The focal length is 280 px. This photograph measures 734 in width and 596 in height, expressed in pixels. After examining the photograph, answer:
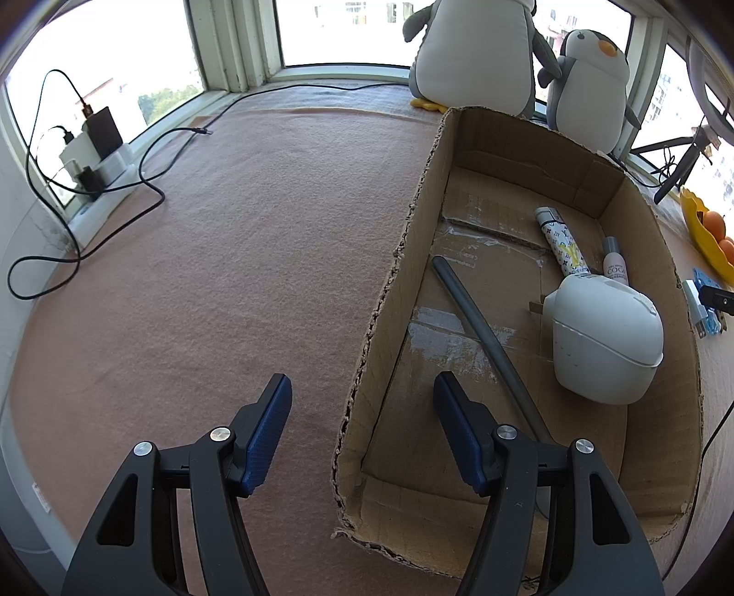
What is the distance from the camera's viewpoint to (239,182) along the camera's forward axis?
8.76 inches

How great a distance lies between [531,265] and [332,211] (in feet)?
0.473

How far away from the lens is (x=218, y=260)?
0.577ft

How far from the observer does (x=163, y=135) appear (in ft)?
0.842

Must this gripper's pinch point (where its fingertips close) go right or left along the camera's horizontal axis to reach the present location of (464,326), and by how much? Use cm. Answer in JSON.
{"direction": "right", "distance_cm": 5.5}

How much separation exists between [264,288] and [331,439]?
0.312 feet

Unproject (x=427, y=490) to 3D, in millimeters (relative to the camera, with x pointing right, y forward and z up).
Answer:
(29, 103, -81)

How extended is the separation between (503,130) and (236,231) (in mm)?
227

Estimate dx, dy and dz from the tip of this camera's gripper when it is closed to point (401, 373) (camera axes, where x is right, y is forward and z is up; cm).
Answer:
(1.9, 0.0, 0.3)

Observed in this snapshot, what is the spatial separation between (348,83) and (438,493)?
543 mm

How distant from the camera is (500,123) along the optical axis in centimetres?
17.3

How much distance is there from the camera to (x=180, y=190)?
0.228m

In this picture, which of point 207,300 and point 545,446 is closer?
point 545,446

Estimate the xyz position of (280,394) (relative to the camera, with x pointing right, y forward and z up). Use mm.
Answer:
(-33, 107, -36)

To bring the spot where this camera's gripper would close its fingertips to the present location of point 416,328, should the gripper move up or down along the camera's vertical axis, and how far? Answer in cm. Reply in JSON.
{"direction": "up", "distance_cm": 2.3}

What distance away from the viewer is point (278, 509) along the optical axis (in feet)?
0.334

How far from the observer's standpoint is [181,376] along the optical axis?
135 millimetres

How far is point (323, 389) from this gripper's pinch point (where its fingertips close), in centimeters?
1.9

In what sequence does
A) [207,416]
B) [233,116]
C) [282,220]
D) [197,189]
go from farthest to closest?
[233,116]
[197,189]
[282,220]
[207,416]

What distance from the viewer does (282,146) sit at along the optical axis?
0.253 meters

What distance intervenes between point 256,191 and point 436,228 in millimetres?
149

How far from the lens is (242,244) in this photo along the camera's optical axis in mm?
182

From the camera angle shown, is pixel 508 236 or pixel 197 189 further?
pixel 197 189

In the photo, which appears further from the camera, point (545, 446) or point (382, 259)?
point (382, 259)

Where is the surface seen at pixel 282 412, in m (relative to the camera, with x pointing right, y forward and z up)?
(-0.033, 0.108, -0.044)

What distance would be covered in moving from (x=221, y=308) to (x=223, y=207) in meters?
0.101

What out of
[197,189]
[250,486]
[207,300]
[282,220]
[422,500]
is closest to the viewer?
[250,486]
